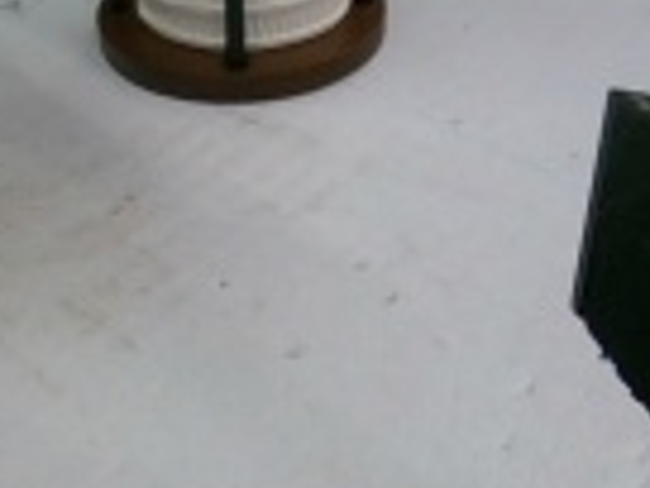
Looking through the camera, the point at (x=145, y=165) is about 324 mm away.
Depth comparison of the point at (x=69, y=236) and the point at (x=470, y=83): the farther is the point at (x=470, y=83).
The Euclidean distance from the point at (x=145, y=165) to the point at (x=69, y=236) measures 41 mm.
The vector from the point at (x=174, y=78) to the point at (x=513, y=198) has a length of 118 mm.
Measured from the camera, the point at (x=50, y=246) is 291 mm away.
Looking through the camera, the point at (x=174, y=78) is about 350 mm away.
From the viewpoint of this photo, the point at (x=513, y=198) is 316 mm away.
